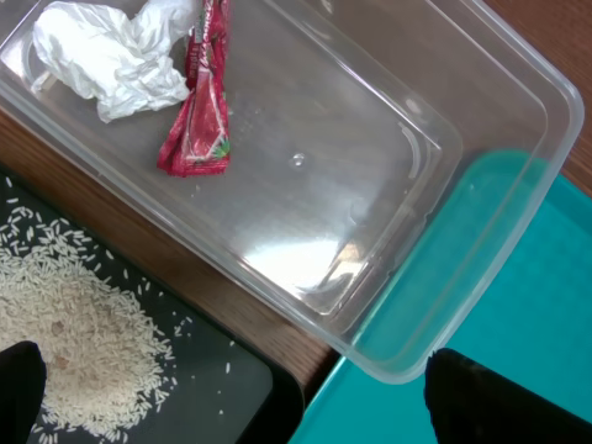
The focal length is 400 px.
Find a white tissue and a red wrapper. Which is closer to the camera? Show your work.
White tissue: at (102, 51), depth ≈ 22.1 cm
Red wrapper: at (195, 148), depth ≈ 25.6 cm
Compare the depths: 22.1 < 25.6
Answer: white tissue
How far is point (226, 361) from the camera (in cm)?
27.7
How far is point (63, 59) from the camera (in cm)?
22.3
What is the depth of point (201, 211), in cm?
28.1
